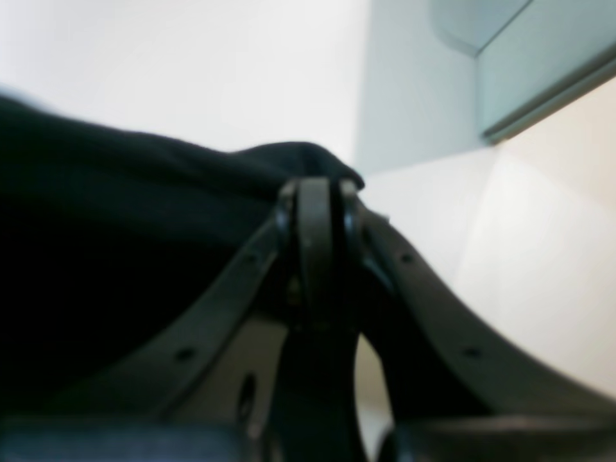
(1) What's the distance from my viewpoint to the spot at pixel (385, 244), in cm? Round it.
Solution: Approx. 9 cm
(2) Compute the norm of the vector from the spot at pixel (473, 251) to the spot at pixel (475, 104). Use cm. Round it.
Solution: Approx. 15 cm
(3) So which is further, the spot at pixel (573, 24) or the spot at pixel (104, 410)?
Solution: The spot at pixel (573, 24)
(4) From where this photo was taken, how far away is the spot at pixel (602, 49), in cm? Round it.
Solution: Approx. 22 cm
